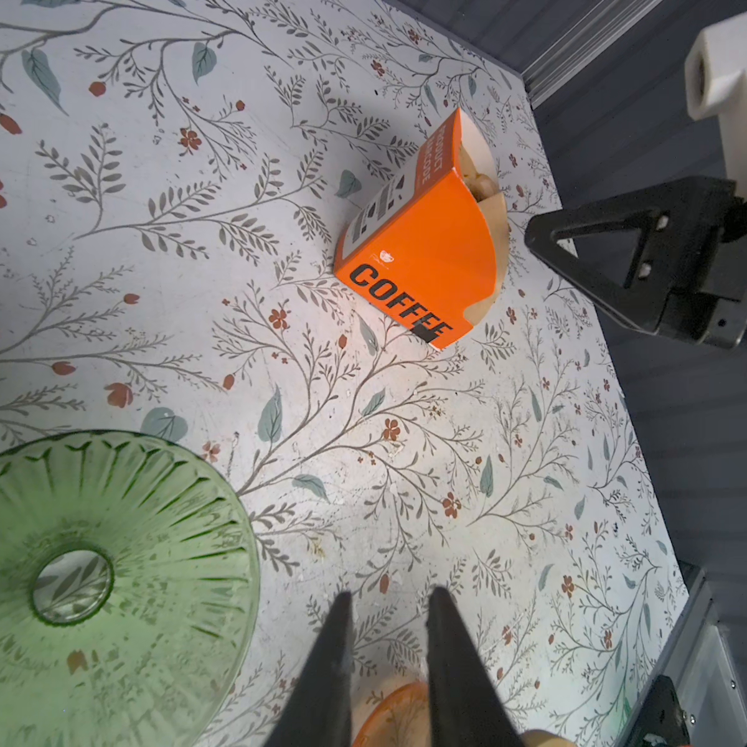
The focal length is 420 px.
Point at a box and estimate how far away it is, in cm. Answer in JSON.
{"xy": [425, 242], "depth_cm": 25.9}
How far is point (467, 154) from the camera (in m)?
0.261
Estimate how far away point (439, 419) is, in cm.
33.6
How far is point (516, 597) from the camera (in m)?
0.343
